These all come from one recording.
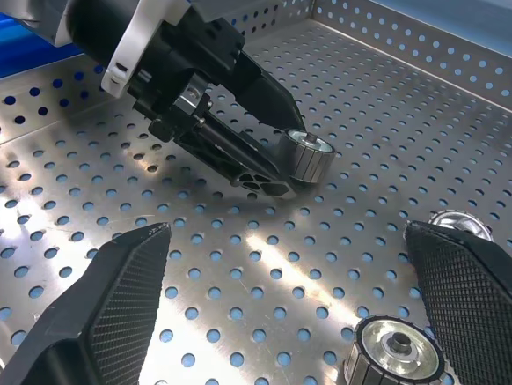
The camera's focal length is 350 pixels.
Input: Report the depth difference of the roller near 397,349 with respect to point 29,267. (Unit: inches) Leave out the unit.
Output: -1.4
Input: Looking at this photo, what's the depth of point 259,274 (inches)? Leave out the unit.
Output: 7.6
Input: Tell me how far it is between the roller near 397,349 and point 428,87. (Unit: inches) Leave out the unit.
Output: 11.8
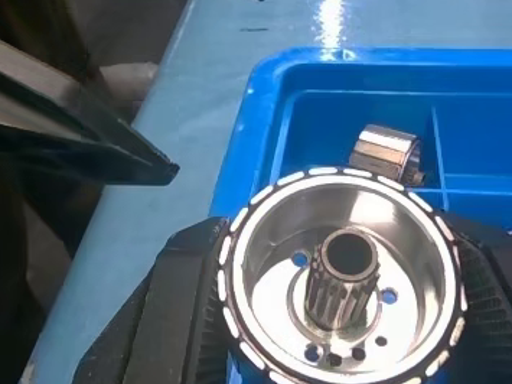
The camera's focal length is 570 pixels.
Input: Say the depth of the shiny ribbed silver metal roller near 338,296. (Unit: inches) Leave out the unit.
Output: 3.1
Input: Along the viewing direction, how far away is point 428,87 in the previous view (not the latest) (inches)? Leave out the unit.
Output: 14.1
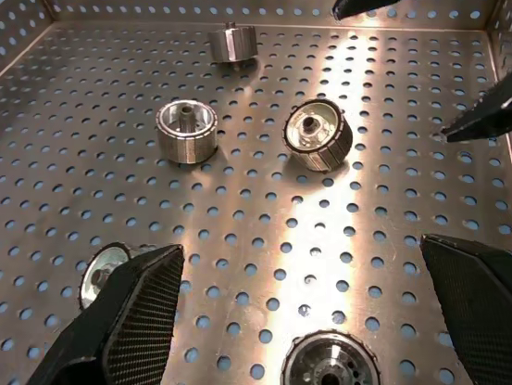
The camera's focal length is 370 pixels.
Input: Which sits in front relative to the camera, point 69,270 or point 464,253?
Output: point 464,253
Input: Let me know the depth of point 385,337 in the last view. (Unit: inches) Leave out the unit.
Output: 7.1
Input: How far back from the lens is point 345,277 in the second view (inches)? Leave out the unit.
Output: 3.0
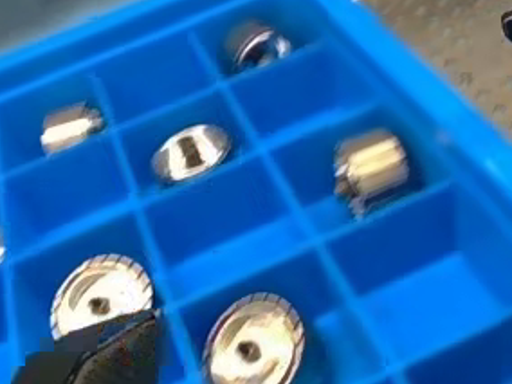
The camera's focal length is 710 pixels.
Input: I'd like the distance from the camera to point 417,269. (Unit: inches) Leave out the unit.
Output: 10.4
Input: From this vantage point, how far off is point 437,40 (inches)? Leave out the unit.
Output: 14.6
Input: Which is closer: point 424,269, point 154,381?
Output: point 154,381
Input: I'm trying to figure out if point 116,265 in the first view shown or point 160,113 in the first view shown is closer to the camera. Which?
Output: point 116,265 in the first view shown
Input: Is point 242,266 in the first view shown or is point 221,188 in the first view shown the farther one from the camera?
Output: point 221,188 in the first view shown
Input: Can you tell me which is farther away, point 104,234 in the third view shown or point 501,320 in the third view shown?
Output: point 104,234 in the third view shown
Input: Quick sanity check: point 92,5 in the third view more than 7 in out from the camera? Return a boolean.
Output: true
